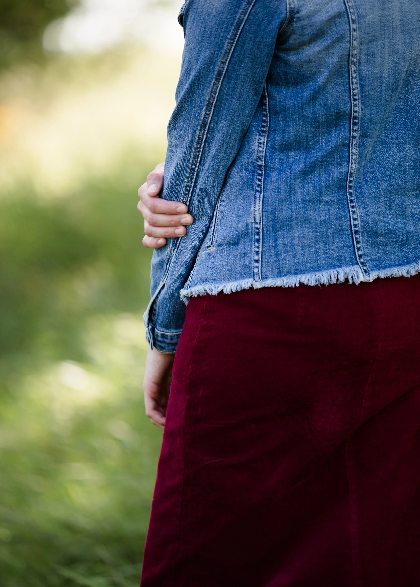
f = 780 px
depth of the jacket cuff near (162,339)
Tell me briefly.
Depth: 1.83 m.
